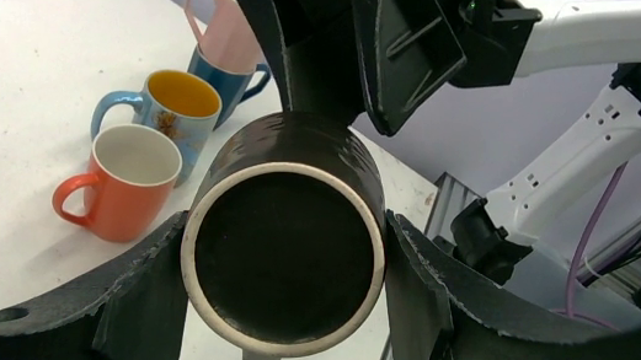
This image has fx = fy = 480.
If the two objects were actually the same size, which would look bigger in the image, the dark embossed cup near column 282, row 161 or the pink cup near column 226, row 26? The dark embossed cup.
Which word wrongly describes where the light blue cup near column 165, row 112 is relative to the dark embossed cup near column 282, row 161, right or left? Right.
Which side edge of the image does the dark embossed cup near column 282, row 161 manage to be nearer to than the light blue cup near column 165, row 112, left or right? Right.
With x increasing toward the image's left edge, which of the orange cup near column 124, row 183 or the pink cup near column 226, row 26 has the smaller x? The pink cup.
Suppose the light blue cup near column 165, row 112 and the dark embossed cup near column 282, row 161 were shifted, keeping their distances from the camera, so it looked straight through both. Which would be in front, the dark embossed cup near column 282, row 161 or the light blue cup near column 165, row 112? The dark embossed cup.
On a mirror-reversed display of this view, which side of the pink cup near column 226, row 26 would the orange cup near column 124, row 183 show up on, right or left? Right.
